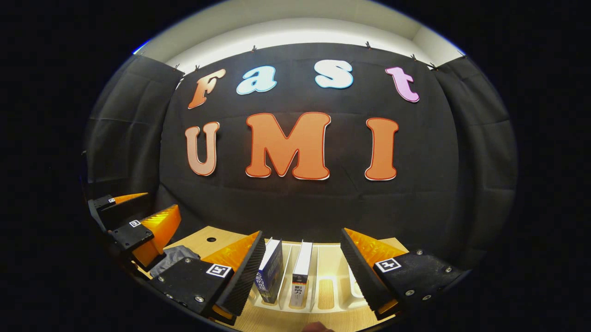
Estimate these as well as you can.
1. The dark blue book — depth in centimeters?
~27.9cm
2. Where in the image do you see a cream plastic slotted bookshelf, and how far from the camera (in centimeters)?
(330, 276), 39.1cm
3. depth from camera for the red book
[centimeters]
There isn't a red book in this view.
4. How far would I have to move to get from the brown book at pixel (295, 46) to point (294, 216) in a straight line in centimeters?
I can't find the brown book in this picture.
